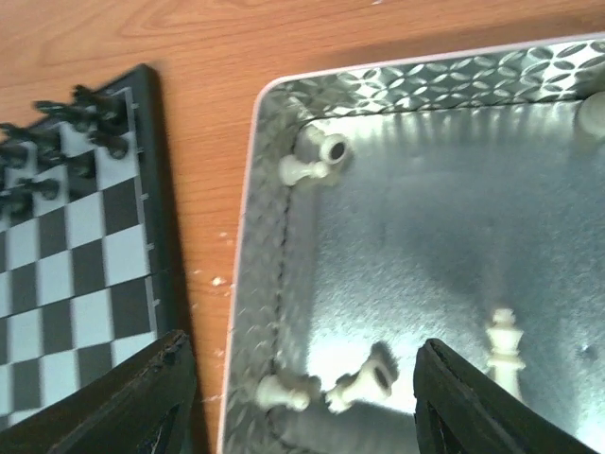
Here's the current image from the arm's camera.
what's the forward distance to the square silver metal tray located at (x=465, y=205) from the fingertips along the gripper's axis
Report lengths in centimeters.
8.5 centimeters ahead.
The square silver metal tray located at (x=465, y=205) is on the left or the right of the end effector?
Looks like right.
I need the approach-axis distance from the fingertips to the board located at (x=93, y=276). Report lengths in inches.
4.7 inches more.
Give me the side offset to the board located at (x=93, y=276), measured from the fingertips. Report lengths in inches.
From here, 5.3 inches to the left.
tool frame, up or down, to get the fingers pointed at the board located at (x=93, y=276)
It's down.
